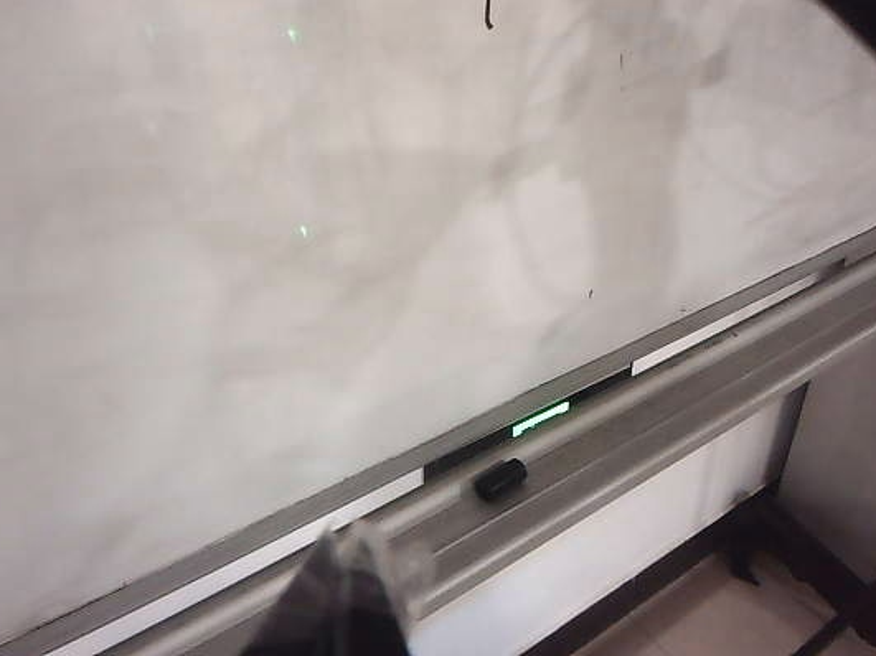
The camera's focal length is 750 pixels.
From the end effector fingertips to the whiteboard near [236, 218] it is 24cm.
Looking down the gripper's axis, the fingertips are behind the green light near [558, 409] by 34cm.
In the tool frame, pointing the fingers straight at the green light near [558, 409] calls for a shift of 11cm to the right and 26cm down.
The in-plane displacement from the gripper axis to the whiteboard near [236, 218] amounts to 7cm to the left and 6cm down.
